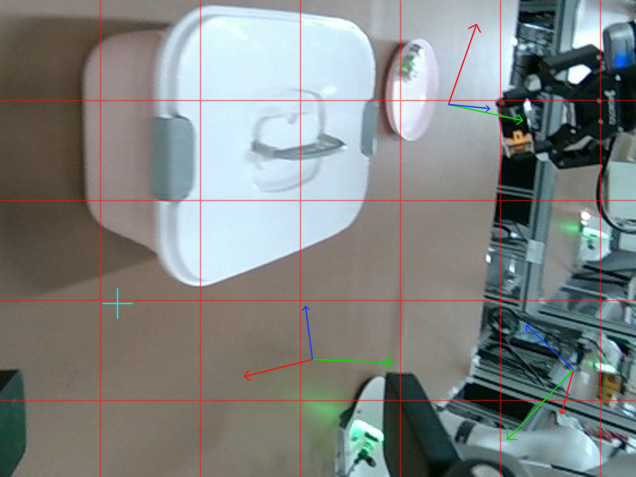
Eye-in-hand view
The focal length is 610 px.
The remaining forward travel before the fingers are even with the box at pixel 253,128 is 39.0 cm.
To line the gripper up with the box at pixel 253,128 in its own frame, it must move 7.0 cm up.
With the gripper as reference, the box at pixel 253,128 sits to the right.
